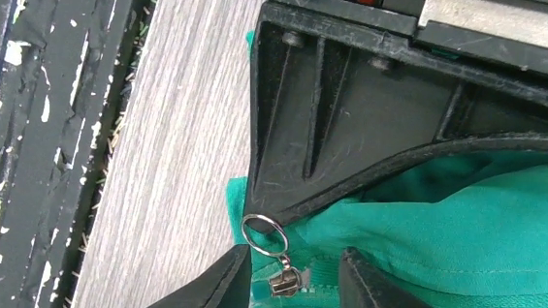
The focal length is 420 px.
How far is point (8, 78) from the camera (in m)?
0.225
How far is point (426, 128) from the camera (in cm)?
11.6
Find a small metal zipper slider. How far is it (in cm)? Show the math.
Pixel: (286, 282)
Opposite edges: (254, 214), (293, 294)
Apparent size = sqrt((293 - 254)**2 + (294 - 214)**2) = 89 px
Real size ~ 3.4 cm
Distance from the camera = focal length * real size / apparent size = 420 * 3.4 / 89 = 16.0 cm
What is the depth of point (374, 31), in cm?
10.5
